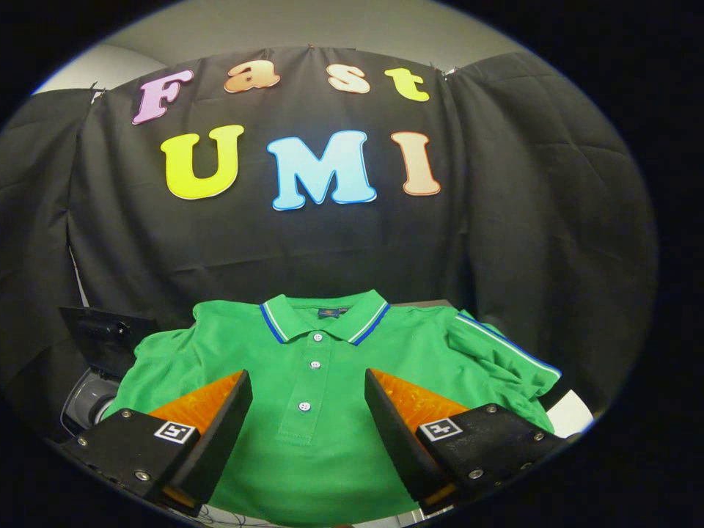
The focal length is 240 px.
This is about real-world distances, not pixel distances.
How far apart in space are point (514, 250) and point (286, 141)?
0.91m

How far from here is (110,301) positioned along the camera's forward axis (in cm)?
55.1

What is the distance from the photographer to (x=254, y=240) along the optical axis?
0.76 meters

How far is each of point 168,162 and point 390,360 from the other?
96.1cm

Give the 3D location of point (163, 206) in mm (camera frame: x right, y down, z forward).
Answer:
(-652, -249, 633)

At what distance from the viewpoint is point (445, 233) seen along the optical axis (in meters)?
0.91

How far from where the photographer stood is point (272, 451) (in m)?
0.10

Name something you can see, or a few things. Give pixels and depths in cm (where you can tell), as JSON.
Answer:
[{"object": "tabletop", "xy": [570, 415]}, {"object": "pale wall", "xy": [314, 26]}, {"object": "blue-and-white striped collar", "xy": [366, 325], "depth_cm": 25.9}]

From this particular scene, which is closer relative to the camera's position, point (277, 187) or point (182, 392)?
point (182, 392)

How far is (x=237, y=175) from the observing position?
70.8cm

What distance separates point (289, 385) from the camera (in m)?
0.17

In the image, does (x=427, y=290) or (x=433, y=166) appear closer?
(x=433, y=166)

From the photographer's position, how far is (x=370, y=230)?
0.83 meters

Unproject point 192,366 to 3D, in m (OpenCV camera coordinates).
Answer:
(-0.137, 0.104, 0.159)

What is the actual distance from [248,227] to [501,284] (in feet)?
3.11

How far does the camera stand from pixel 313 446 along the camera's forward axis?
11.3 centimetres

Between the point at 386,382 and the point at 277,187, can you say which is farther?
the point at 277,187

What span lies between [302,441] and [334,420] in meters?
0.03
